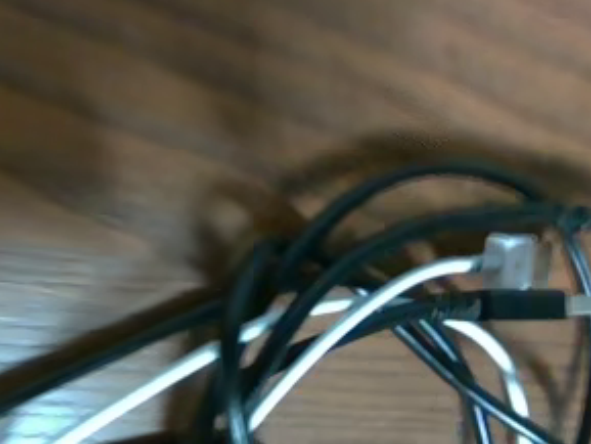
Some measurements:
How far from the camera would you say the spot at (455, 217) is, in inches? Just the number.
6.3
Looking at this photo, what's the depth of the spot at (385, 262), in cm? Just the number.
16.1
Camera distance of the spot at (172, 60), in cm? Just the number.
13.2
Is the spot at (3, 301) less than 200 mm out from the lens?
yes
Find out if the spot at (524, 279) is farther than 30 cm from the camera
no
